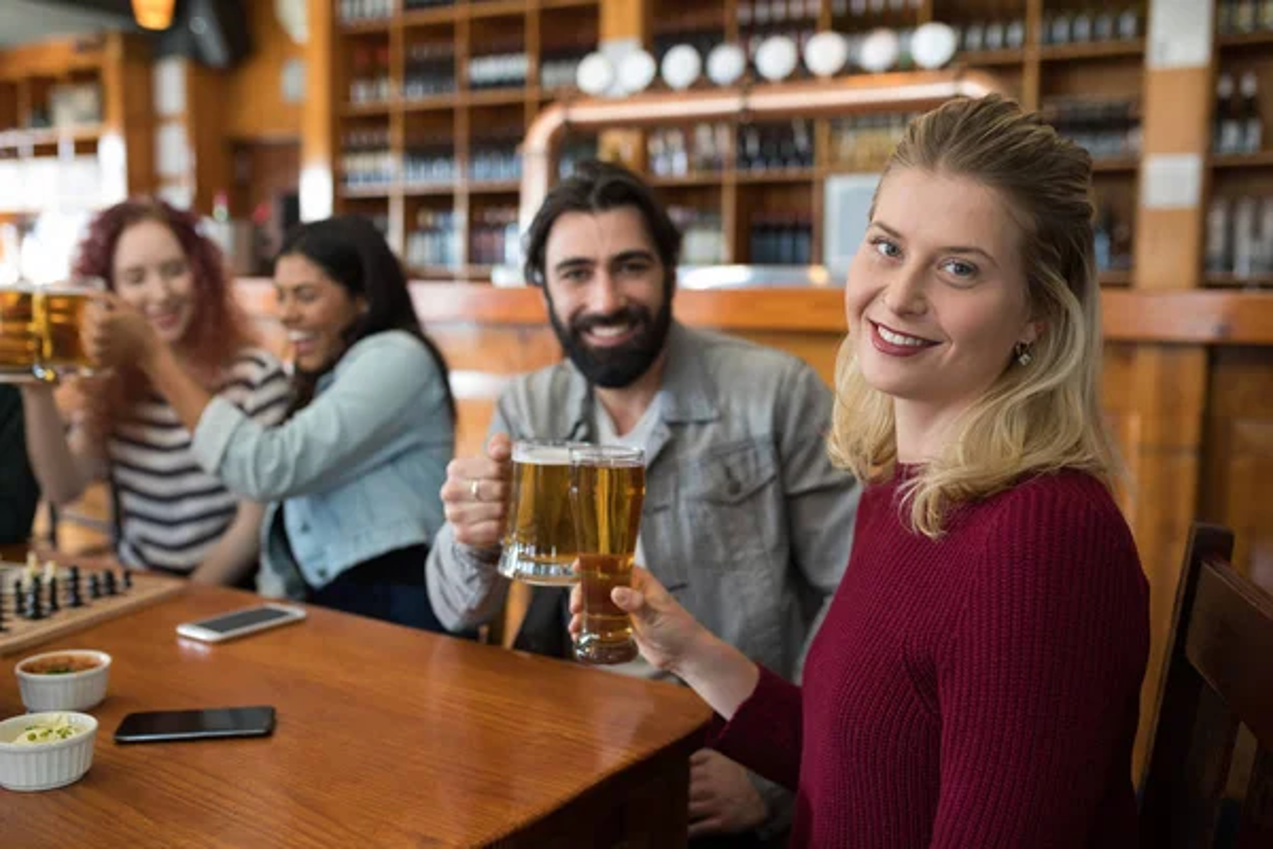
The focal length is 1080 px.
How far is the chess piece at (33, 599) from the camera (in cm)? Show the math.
Opposite edges: (35, 580), (37, 620)
Real span ~ 5.0 cm
Apparent span = sqrt((37 - 35)**2 + (620 - 580)**2) = 40 px
Depth = focal length * real span / apparent span = 1080 * 5.0 / 40 = 135.0 cm
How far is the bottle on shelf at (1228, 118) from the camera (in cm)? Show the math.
Opposite edges: (1230, 72), (1225, 154)
Real span ~ 37.3 cm
Apparent span = sqrt((1230 - 1225)**2 + (154 - 72)**2) = 82 px
Depth = focal length * real span / apparent span = 1080 * 37.3 / 82 = 491.3 cm
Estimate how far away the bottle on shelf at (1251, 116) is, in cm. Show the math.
Opposite edges: (1251, 70), (1253, 153)
Real span ~ 37.3 cm
Apparent span = sqrt((1253 - 1251)**2 + (153 - 70)**2) = 83 px
Depth = focal length * real span / apparent span = 1080 * 37.3 / 83 = 485.3 cm
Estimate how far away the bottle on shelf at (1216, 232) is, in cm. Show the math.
Opposite edges: (1219, 196), (1217, 277)
Real span ~ 36.6 cm
Apparent span = sqrt((1219 - 1217)**2 + (277 - 196)**2) = 81 px
Depth = focal length * real span / apparent span = 1080 * 36.6 / 81 = 488.0 cm
